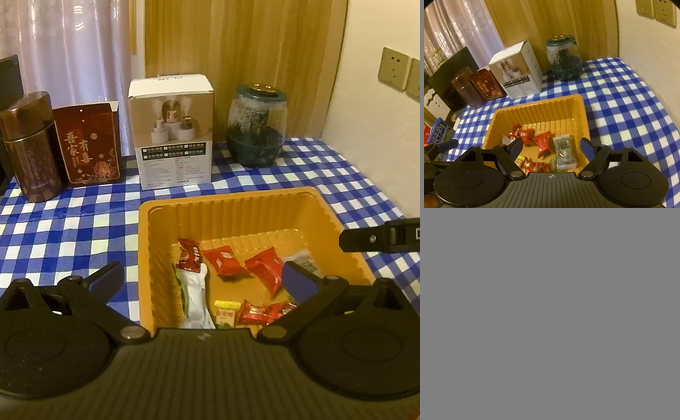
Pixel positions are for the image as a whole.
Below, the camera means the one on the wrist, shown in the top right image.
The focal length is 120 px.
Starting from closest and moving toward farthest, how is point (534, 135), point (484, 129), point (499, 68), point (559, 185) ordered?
1. point (559, 185)
2. point (534, 135)
3. point (499, 68)
4. point (484, 129)

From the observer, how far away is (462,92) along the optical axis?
1.418 feet

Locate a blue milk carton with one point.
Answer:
(439, 132)

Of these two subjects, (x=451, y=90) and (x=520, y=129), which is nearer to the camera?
(x=520, y=129)

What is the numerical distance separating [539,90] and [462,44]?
138.2 centimetres

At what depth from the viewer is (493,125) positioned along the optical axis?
0.32 meters

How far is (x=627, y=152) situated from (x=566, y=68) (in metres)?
0.38

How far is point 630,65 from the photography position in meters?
0.42

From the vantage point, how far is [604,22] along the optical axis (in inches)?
14.39

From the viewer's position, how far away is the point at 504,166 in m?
0.06

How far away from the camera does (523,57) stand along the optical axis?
337mm

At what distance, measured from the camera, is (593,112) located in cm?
33.1

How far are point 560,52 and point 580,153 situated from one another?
307 mm

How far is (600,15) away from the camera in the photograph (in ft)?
1.12

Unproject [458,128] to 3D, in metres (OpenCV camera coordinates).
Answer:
(-0.459, 0.086, 0.455)

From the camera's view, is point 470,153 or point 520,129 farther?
point 520,129

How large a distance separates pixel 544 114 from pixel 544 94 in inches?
4.78

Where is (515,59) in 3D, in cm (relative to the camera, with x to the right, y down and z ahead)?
(-11.5, -16.2, 33.7)
